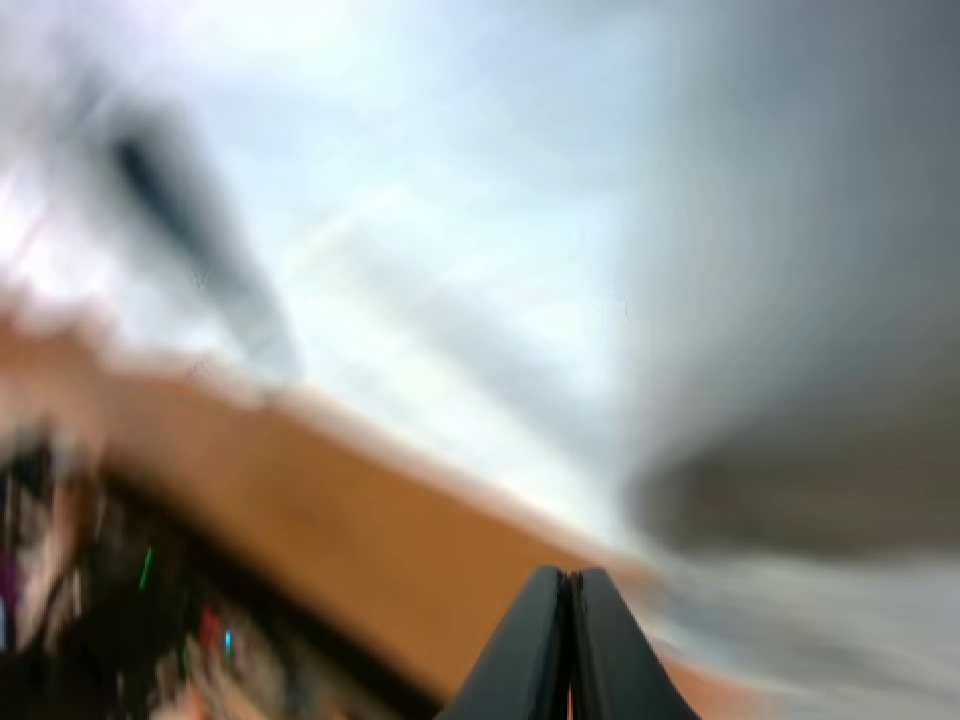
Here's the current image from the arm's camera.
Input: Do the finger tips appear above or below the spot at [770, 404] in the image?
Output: below
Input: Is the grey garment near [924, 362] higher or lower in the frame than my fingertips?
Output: higher
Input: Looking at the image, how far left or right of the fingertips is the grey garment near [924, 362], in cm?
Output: 4.2cm to the right
